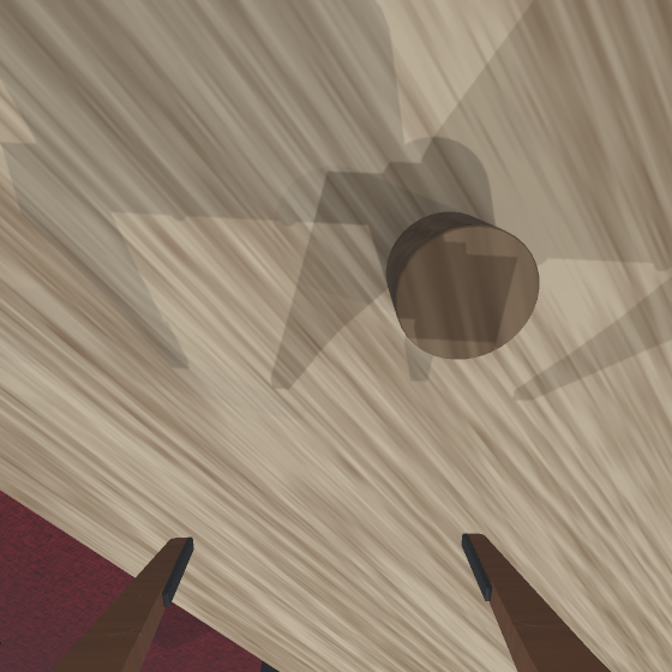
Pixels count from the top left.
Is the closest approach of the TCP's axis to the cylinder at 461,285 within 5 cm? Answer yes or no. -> No
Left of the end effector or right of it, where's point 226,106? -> left
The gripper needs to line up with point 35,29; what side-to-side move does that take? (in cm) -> 8.3 to the left
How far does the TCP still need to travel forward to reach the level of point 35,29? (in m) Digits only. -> 0.029
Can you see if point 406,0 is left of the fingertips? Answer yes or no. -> No
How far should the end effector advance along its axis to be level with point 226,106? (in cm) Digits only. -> 3.0
